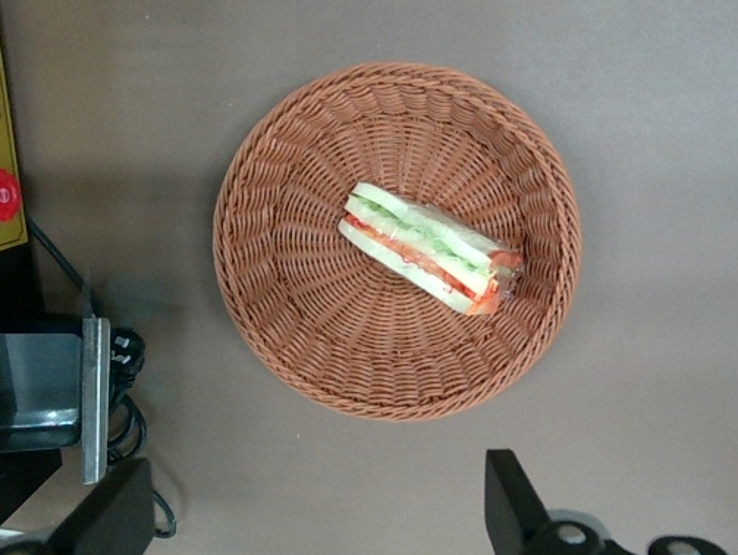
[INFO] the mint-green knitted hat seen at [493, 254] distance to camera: Not in this picture
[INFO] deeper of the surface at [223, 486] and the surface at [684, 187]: The surface at [223, 486]
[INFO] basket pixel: [297, 331]
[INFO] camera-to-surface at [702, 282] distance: 0.495 metres
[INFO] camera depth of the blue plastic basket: Blue plastic basket not visible
